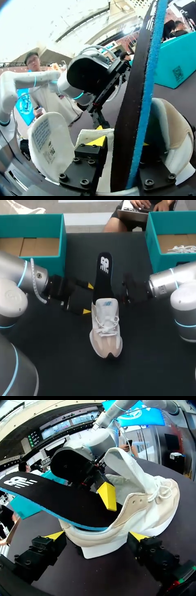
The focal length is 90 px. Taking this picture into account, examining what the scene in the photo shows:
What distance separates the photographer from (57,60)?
233.13 inches

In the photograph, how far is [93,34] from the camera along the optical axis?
577.0cm

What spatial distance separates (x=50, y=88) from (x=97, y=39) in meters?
7.22

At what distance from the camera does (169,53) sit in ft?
0.63

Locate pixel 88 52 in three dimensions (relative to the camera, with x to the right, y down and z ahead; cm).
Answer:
(-3.4, -13.8, 25.7)

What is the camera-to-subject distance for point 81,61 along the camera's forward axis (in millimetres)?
158

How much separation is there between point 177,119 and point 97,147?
0.250ft

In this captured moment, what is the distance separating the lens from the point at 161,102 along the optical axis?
0.07m

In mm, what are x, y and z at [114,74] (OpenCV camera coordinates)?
(30, -45, 174)

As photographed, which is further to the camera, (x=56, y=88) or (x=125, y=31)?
(x=125, y=31)

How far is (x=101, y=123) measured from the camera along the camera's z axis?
0.545 ft

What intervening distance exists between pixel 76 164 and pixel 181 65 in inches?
14.02

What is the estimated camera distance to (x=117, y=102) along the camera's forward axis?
490mm

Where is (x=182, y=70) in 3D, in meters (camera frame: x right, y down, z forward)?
(0.268, -0.099, 0.199)

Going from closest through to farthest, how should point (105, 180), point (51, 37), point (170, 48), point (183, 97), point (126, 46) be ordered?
point (105, 180) < point (183, 97) < point (170, 48) < point (51, 37) < point (126, 46)

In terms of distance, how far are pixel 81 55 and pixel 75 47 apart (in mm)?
7377

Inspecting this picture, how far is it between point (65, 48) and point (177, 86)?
729.5 centimetres

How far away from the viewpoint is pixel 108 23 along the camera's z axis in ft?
16.82

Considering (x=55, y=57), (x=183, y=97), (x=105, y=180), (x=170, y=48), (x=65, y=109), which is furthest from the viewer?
(x=55, y=57)

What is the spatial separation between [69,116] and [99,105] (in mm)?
782

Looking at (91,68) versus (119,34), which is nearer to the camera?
(91,68)

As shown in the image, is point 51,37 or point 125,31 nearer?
point 51,37

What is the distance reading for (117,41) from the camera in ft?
20.22
